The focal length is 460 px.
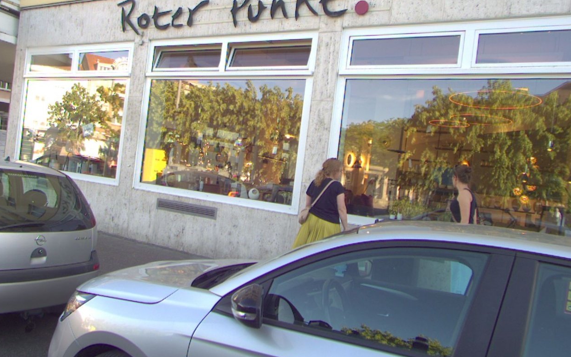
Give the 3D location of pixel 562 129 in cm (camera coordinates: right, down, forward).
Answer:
(701, -119, 1239)

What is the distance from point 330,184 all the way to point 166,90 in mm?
4289

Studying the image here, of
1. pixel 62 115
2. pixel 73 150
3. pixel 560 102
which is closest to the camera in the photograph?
pixel 73 150

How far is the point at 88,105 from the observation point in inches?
441

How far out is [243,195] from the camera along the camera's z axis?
324 inches

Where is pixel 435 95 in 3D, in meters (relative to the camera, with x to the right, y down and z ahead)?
(3.06, -1.64, 9.77)

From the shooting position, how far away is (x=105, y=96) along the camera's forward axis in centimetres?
1484

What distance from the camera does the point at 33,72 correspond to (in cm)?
964

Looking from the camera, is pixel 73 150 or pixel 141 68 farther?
pixel 73 150

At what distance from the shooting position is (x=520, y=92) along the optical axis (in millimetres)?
6462

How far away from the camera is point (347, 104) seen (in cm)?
676

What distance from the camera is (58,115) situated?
10.5 m

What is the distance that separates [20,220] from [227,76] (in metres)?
4.24

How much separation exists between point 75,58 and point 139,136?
243 centimetres

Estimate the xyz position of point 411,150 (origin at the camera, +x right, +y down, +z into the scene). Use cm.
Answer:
(522, -112, 1978)

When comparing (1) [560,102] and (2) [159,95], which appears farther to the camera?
(1) [560,102]

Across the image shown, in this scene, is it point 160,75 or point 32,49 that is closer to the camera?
point 160,75

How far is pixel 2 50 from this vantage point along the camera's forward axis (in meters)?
10.3

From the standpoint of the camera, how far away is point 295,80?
6.76m

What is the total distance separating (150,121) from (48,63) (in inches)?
152

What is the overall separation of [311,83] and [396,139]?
540 centimetres

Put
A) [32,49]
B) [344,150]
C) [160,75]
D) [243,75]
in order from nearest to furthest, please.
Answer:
[344,150]
[243,75]
[160,75]
[32,49]

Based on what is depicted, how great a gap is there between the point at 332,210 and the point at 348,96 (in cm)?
199
